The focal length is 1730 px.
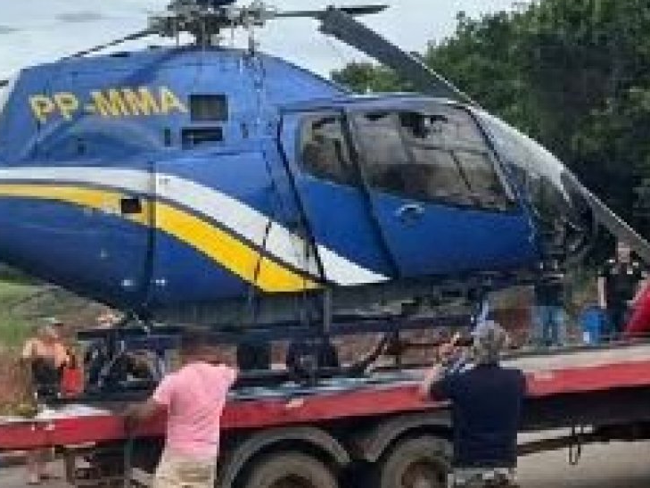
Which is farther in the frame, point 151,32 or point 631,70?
point 631,70

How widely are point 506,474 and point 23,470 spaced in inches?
379

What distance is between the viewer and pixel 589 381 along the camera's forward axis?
11978mm

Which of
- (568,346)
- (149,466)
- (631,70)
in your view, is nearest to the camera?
(149,466)

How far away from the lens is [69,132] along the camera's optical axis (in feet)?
41.1

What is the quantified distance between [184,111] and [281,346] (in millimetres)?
1876

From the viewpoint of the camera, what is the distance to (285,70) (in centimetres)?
1310

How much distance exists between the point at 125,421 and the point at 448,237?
10.8 ft

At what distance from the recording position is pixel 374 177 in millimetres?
12693

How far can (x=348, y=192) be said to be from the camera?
41.5 ft

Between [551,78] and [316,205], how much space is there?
2243 cm

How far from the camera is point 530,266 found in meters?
13.4

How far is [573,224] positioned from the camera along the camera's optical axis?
44.2ft

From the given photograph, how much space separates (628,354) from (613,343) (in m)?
0.93

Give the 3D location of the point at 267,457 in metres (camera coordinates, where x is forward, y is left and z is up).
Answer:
(11.32, 0.38, -1.40)

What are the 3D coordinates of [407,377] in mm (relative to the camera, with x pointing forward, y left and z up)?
(11936, -572, -924)

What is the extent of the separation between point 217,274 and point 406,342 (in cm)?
173

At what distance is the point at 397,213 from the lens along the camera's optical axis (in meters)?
12.8

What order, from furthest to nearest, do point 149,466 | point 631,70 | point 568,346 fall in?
point 631,70 > point 568,346 > point 149,466

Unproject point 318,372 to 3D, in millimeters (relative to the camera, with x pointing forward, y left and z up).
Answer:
(12212, 44, -909)

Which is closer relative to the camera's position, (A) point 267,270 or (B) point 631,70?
(A) point 267,270

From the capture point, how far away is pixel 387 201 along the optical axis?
12725 mm
